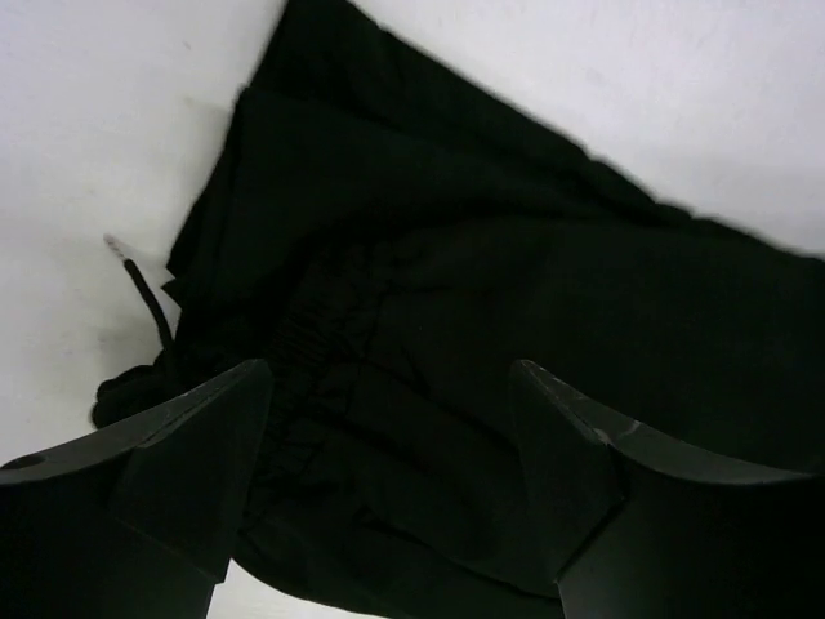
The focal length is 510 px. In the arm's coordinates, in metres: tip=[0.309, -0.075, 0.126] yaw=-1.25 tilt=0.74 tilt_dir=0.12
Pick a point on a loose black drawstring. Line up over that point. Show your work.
Loose black drawstring: at (145, 299)
Spot straight below the gripper: (368, 319)
Gap right in the picture ≈ -0.106 m
Gap up in the picture ≈ 0.010 m
Picture right, in the arm's axes = (cos(yaw), sin(yaw)) = (cos(-1.25), sin(-1.25)) = (0.315, -0.949)
Picture up, in the arm's axes = (-sin(yaw), cos(yaw)) = (0.949, 0.315)
Move = gap right × picture right + gap up × picture up = -0.106 × (0.315, -0.949) + 0.010 × (0.949, 0.315) = (-0.024, 0.104) m
Goal = tip + move = (0.309, -0.075) + (-0.024, 0.104) = (0.285, 0.029) m
Distance to move = √((-0.024)² + 0.104²) = 0.107 m
Lined up before moving (within 0.02 m)? 0.107 ≥ 0.02, so no
